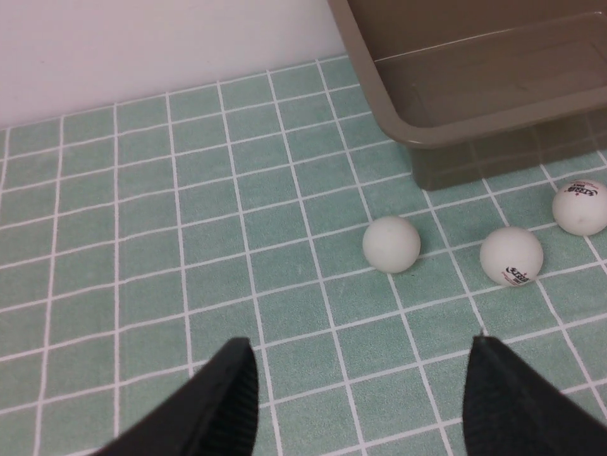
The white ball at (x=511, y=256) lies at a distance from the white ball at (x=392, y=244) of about 8 cm.
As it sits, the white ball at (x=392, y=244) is 4 cm tall.
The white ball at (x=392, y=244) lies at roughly 38 cm from the camera.
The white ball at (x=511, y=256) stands 4 cm high.
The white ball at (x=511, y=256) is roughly 4 cm across.
